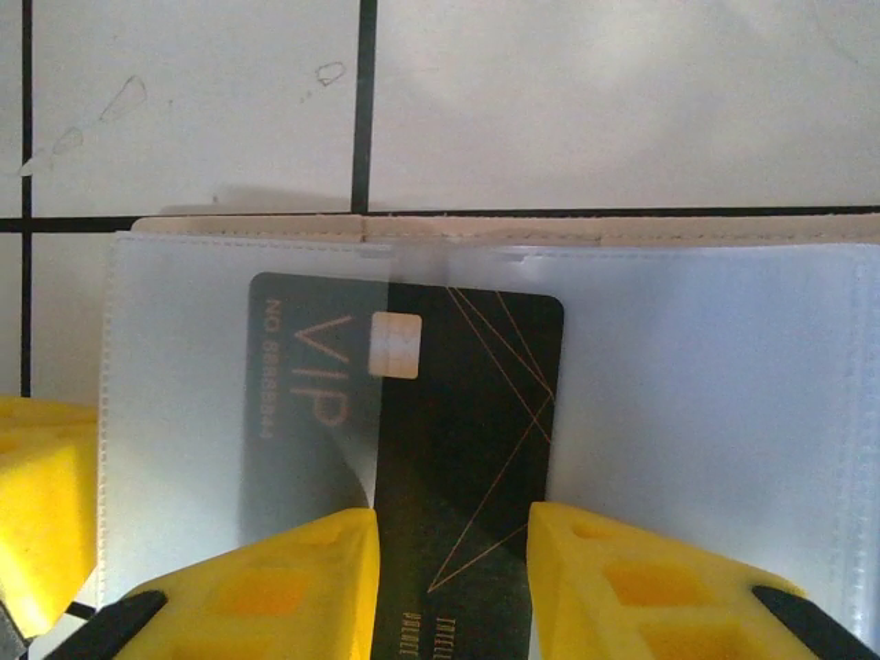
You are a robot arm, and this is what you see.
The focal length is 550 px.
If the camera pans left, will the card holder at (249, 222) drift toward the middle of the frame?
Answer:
Yes.
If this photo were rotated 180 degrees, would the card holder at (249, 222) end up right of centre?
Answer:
Yes.
